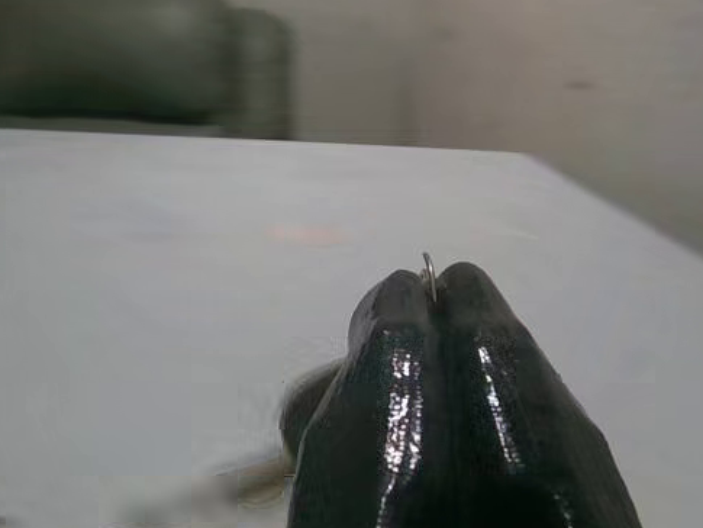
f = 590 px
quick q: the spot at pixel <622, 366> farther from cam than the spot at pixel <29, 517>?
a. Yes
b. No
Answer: a
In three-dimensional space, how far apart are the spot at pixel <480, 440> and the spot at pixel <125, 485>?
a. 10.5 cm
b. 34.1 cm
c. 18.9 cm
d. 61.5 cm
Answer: c
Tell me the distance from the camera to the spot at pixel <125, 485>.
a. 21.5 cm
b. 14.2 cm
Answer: a
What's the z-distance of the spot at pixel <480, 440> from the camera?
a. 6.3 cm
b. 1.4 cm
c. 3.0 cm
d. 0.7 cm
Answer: a
